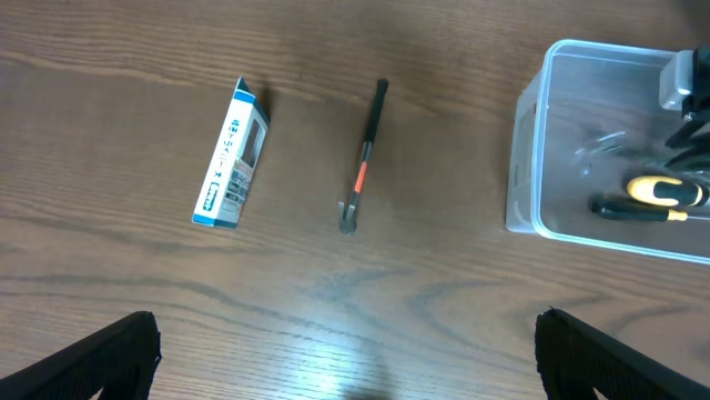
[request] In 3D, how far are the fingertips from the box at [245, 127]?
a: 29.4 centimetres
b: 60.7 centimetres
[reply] a
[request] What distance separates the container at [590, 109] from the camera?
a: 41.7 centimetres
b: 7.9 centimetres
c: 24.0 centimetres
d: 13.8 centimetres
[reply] a
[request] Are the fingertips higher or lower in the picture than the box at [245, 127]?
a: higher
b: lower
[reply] b
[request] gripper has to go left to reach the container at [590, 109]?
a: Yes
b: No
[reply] b
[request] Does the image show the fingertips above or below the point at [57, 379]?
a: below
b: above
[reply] b
